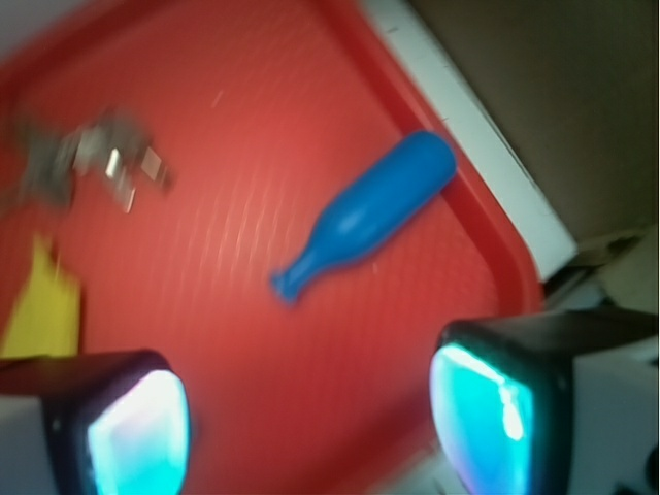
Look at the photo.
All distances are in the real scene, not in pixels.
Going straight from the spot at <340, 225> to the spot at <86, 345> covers 15.5 centimeters.
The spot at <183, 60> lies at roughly 20.5 centimeters from the camera.
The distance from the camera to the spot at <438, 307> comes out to 19.9 centimeters.
